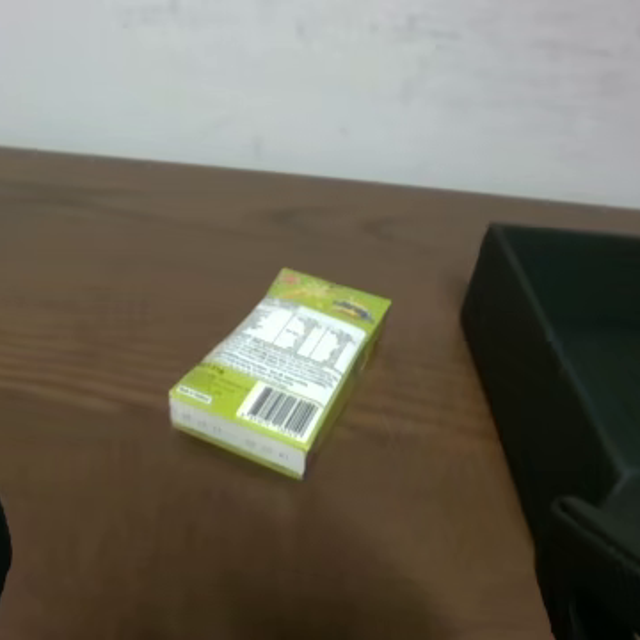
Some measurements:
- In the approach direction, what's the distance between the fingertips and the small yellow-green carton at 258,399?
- 17.5 cm in the pointing direction.
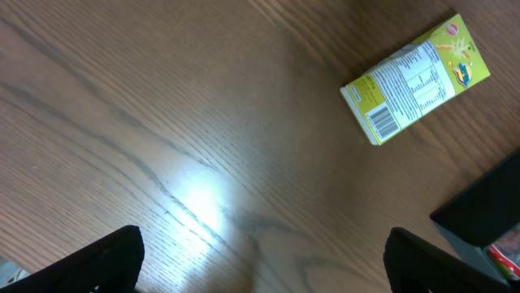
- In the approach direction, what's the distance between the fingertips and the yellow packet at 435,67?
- 22.5 cm in the pointing direction.
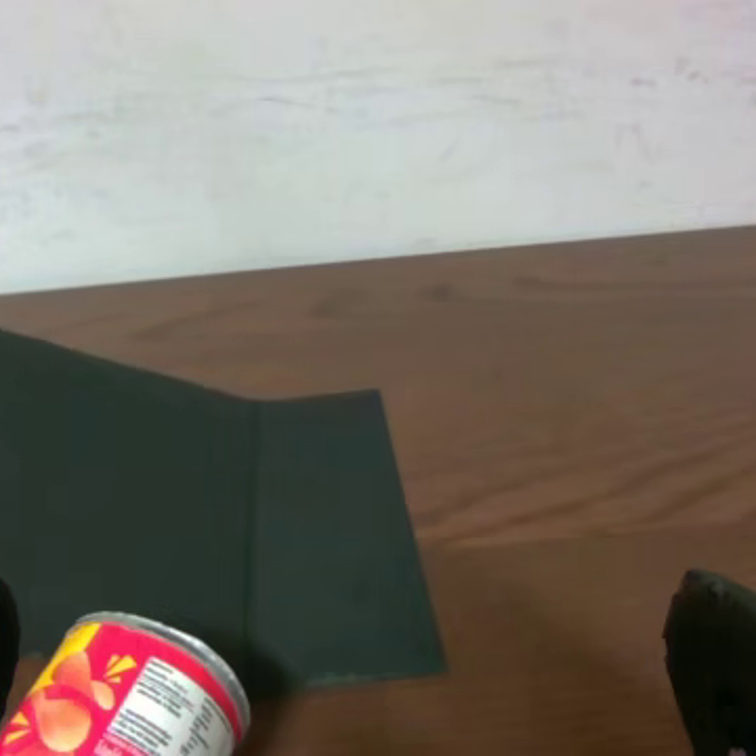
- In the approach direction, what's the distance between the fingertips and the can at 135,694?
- 6.5 cm in the pointing direction.
